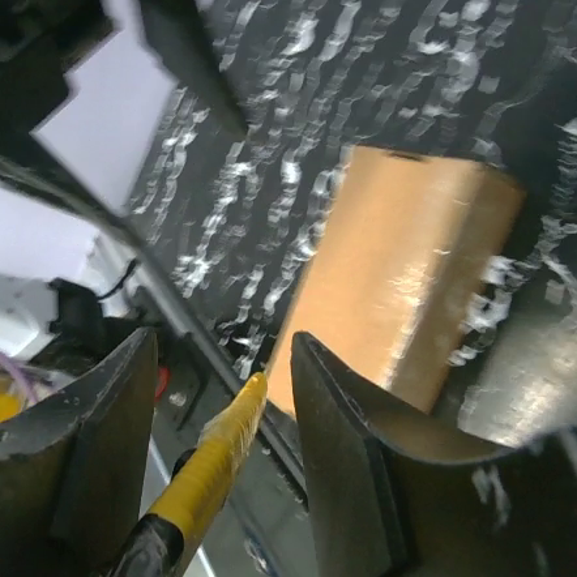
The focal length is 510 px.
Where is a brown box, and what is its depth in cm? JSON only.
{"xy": [417, 226], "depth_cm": 28.1}
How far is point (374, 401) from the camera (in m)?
0.090
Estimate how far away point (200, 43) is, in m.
0.215
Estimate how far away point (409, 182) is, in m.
0.291
